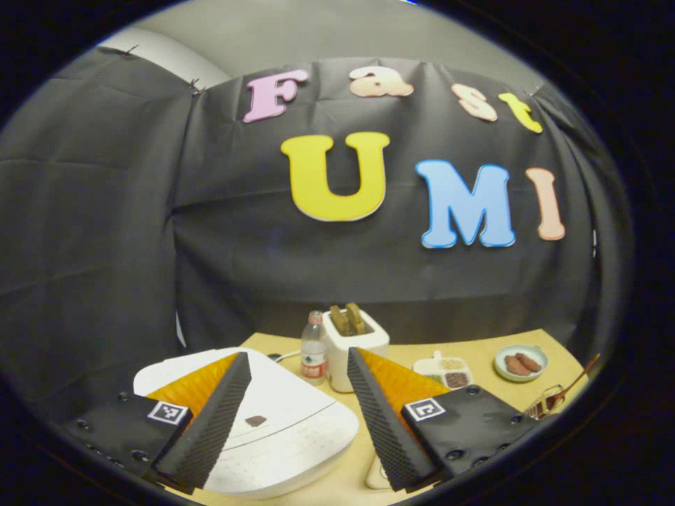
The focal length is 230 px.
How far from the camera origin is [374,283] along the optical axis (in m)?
0.59

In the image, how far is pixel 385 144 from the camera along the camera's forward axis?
0.53m

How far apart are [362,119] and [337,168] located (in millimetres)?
198

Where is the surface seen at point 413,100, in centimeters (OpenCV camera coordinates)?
(26.0, -52.0, 51.0)

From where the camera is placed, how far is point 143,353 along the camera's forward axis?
43.1 cm

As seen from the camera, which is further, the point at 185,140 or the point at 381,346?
the point at 185,140

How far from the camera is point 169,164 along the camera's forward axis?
58.3 cm

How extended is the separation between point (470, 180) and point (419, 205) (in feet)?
0.60

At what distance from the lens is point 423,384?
0.304 ft

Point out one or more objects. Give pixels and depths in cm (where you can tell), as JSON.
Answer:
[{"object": "white rice cooker", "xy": [297, 439]}, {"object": "toaster", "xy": [344, 343], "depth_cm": 40.5}, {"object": "holder", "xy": [554, 401]}, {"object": "water bottle", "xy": [313, 348]}, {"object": "small dark button", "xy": [256, 420]}]

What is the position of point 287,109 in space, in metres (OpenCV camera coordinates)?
(-0.134, -0.524, 0.573)

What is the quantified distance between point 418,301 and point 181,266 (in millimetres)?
798

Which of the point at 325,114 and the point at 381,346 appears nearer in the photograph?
the point at 381,346

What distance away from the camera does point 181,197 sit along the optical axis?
0.65m

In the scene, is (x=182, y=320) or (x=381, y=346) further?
(x=182, y=320)

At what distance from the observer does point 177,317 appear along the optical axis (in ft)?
2.11

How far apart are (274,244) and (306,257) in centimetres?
10.2

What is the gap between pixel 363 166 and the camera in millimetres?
545
